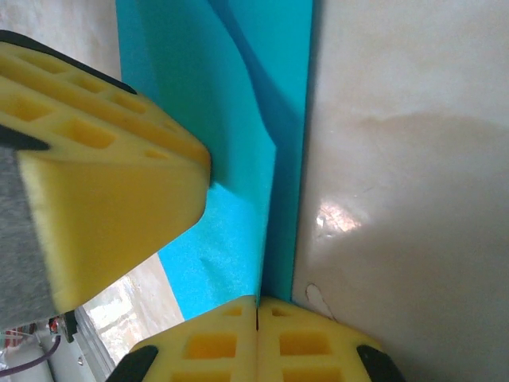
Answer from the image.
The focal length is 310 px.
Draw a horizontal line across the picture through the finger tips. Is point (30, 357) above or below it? below
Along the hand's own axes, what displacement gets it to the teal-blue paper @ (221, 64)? 0.9 centimeters to the left, 6.8 centimeters up, 1.7 centimeters forward
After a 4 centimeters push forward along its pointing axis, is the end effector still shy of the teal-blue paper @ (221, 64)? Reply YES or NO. NO
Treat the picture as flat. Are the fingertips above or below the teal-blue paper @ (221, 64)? below
